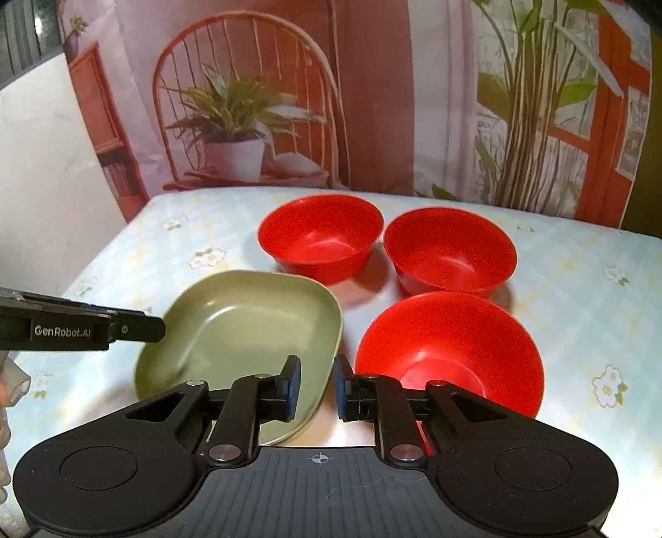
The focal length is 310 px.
- Estimate the camera's range to point x=214, y=203. I need it in m.
= 0.456
- Does point x=362, y=211 fall at a range of less than 0.4 m from the camera? Write 1 for yes and 0 for no.
= 1
- Give an estimate of the distance between point x=547, y=234 and point x=362, y=211. I need it in m.
= 0.247
